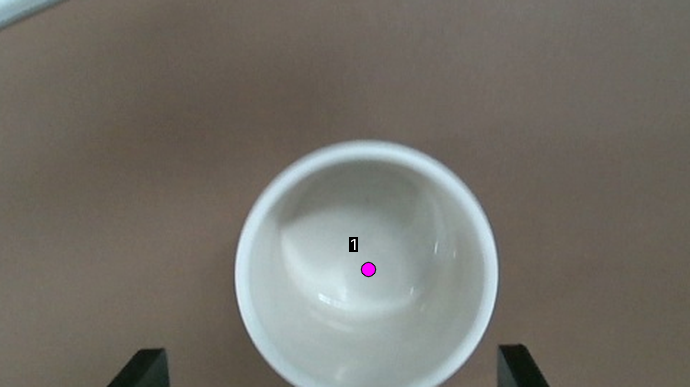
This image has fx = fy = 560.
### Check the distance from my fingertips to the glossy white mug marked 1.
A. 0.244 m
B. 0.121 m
B

